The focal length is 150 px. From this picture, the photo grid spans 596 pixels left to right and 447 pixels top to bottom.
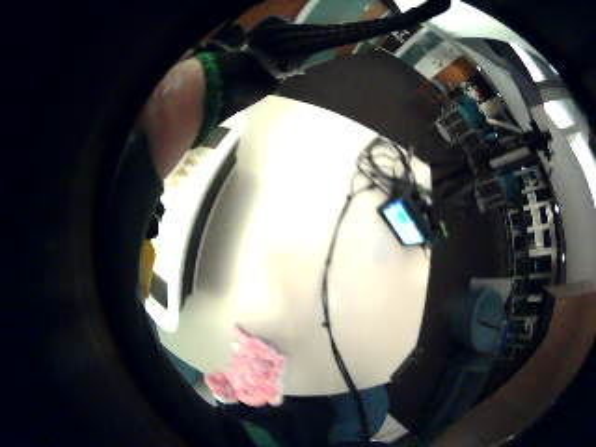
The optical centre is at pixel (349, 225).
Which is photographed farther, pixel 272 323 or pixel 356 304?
pixel 356 304

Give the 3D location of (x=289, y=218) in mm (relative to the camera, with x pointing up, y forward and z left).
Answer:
(13, 292, 120)

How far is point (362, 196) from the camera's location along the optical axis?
372mm

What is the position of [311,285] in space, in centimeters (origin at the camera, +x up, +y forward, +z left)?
(-11.9, 27.8, 7.3)

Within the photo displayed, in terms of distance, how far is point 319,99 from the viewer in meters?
1.134

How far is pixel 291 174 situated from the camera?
31.2cm

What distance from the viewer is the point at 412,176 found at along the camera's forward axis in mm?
444

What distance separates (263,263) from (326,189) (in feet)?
0.680

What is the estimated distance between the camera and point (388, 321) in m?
0.317

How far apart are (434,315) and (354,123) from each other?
2000mm

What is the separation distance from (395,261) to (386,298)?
0.095 metres

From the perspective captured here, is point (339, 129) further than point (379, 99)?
No

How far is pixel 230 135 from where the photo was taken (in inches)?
5.16

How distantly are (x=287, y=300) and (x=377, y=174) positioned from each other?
0.367 metres

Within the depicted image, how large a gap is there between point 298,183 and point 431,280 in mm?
1780

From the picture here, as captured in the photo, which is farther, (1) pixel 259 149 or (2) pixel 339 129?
(2) pixel 339 129

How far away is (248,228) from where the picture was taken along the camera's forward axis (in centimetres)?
25.6

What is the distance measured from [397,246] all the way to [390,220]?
73 millimetres

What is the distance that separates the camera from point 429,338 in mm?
1362

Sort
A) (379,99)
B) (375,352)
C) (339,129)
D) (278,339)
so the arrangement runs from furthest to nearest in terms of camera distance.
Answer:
(379,99) → (339,129) → (375,352) → (278,339)

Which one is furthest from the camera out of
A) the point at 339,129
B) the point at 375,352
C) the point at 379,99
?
the point at 379,99

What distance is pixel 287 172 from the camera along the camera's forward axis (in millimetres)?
309

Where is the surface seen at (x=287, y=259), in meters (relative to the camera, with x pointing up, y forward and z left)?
(-0.066, 0.273, 0.118)
